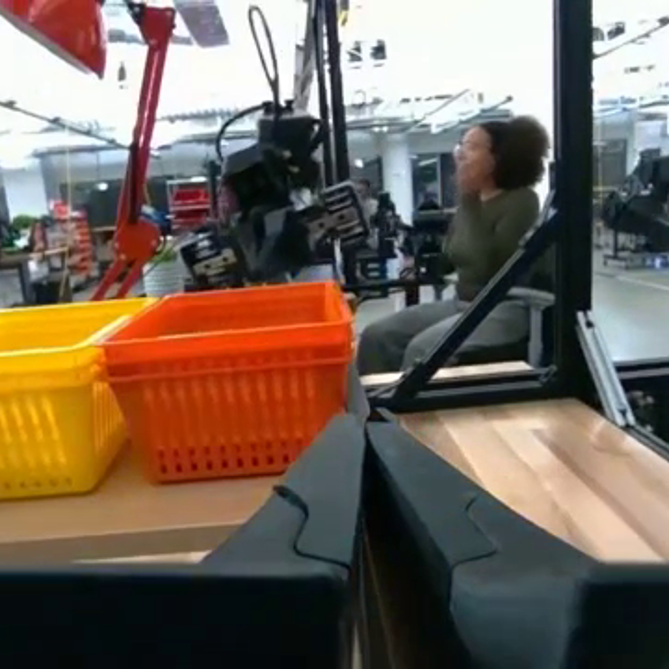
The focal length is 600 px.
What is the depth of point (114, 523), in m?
0.260
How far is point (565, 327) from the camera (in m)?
0.768
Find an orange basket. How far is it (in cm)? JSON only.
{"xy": [225, 361], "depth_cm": 26.8}
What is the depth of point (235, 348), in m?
0.266
